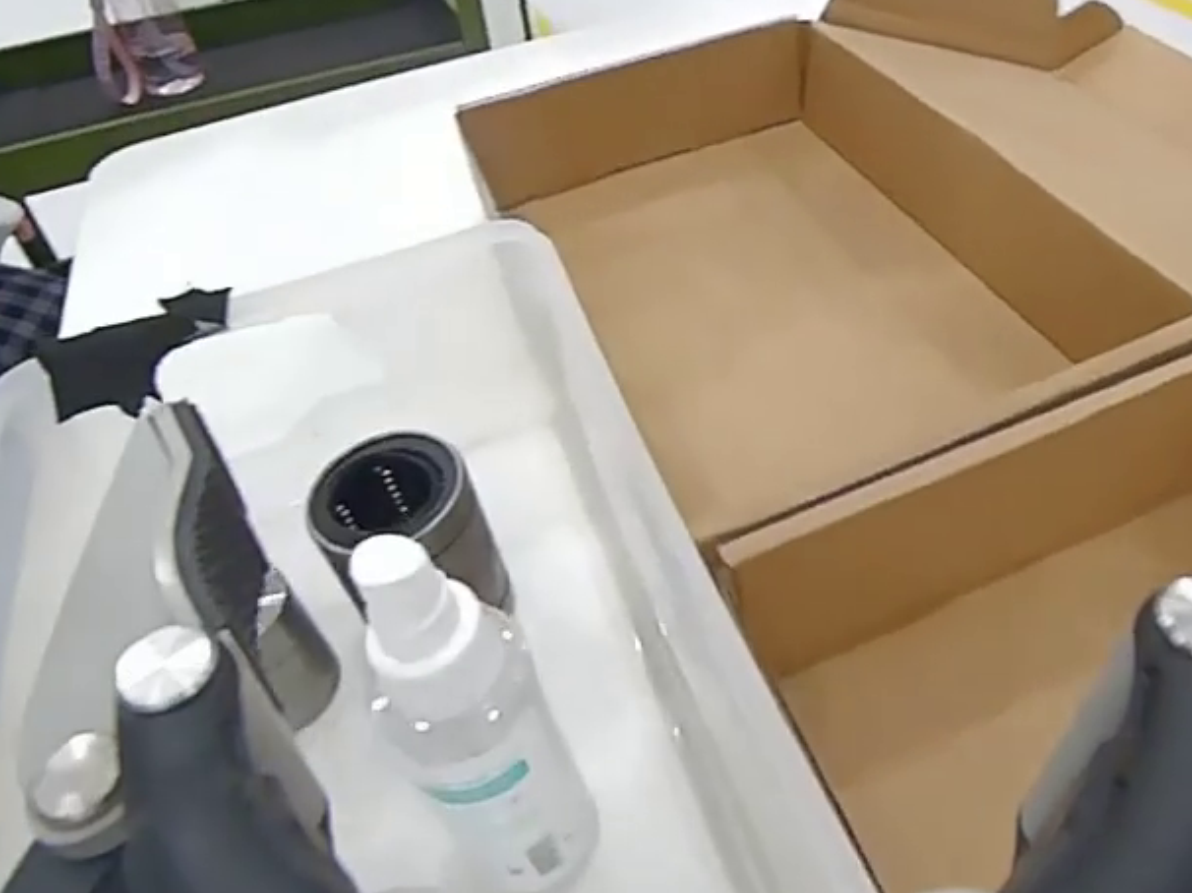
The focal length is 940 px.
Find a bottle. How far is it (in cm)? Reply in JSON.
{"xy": [459, 709], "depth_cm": 21.2}
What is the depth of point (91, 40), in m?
1.225
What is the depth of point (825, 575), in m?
0.294
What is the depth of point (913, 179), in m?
0.490
